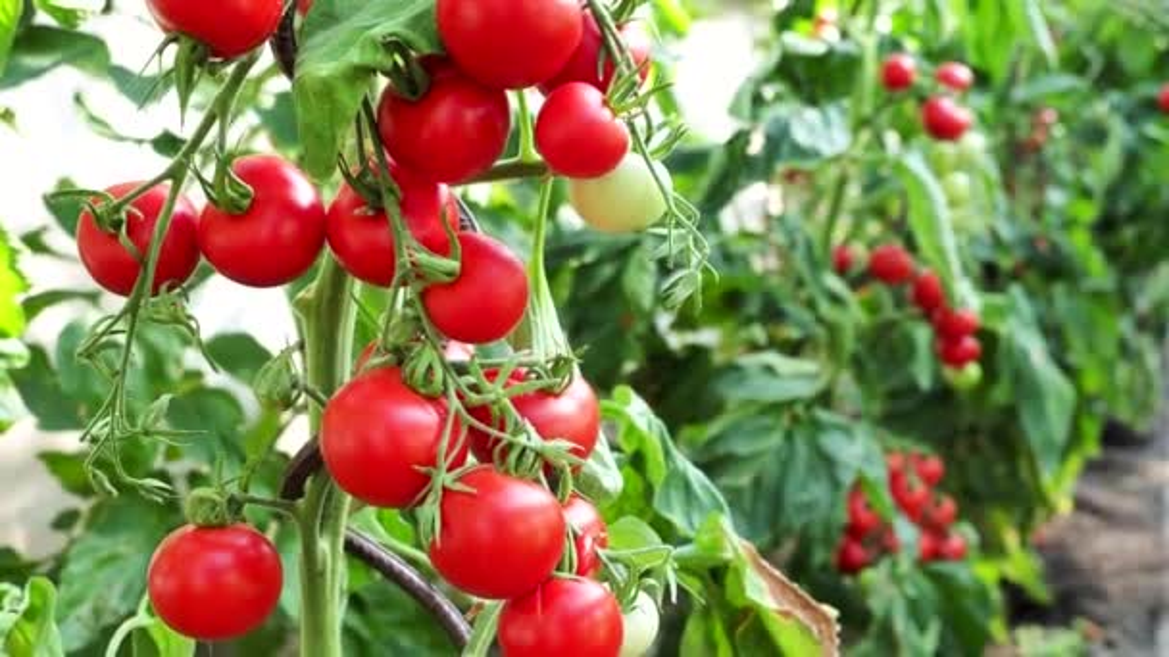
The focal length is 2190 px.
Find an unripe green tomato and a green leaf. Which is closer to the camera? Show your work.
Unripe green tomato: at (621, 196), depth ≈ 73.5 cm
Green leaf: at (1037, 385), depth ≈ 177.8 cm
Comparison: 73.5 < 177.8
Answer: unripe green tomato
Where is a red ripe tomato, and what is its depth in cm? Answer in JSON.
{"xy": [385, 438], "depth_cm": 67.8}
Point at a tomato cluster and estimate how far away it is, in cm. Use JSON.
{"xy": [923, 298], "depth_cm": 171.7}
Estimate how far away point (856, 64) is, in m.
1.462
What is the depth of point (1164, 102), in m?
2.081
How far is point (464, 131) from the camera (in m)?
0.680
